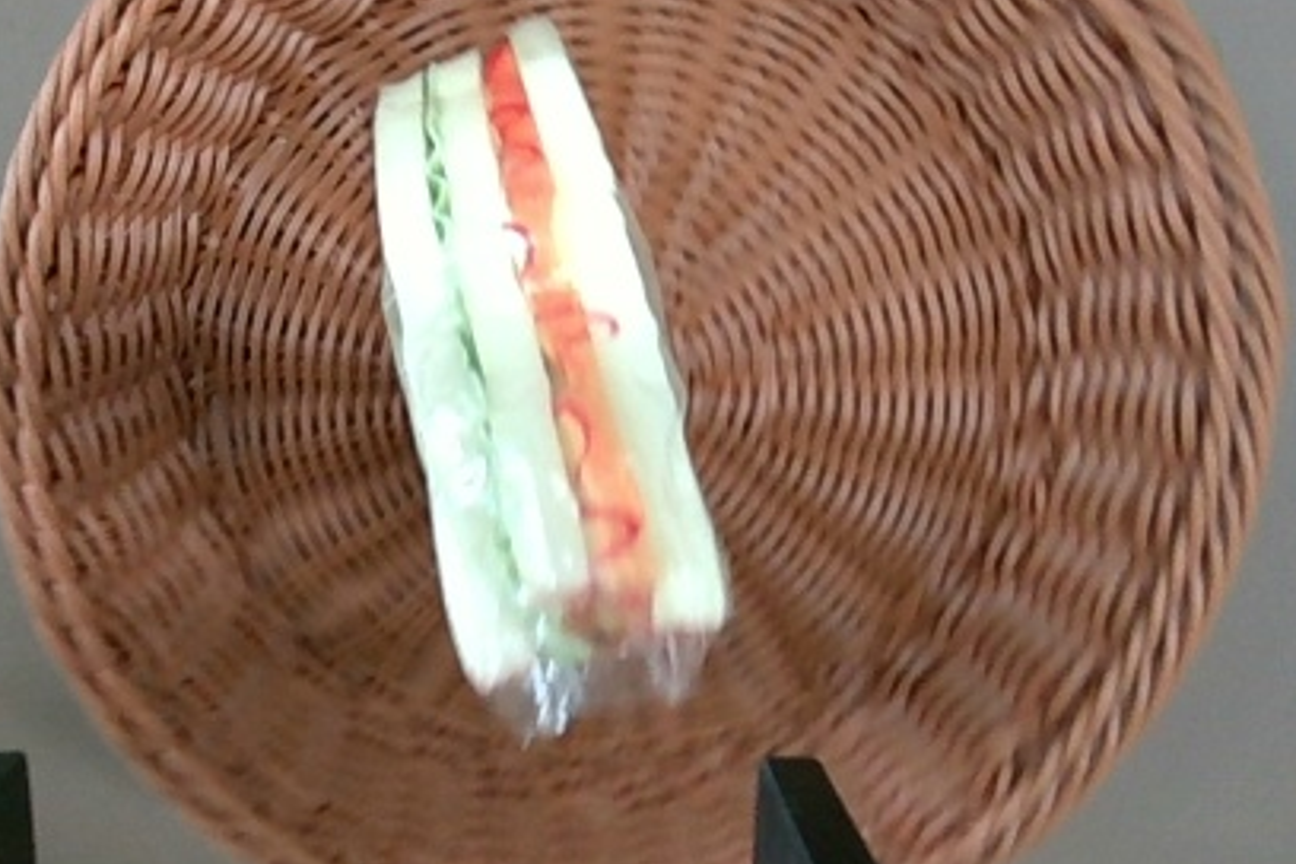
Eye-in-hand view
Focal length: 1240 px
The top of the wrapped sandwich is 5.0 inches above the table.
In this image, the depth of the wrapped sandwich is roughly 8.3 inches.
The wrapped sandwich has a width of 2.0 inches.
